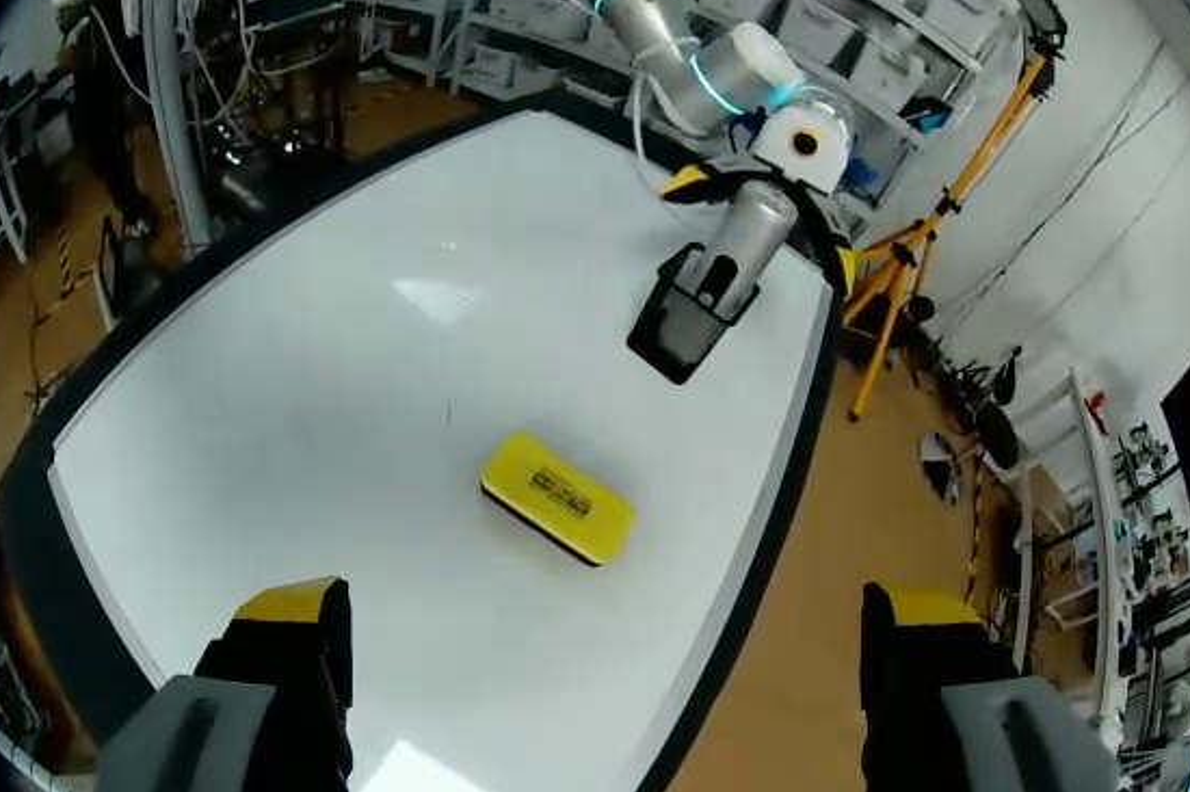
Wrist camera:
In real life, the yellow eraser at pixel [583, 516] is about 11 centimeters long.
In this image, the depth of the yellow eraser at pixel [583, 516] is roughly 31 centimeters.
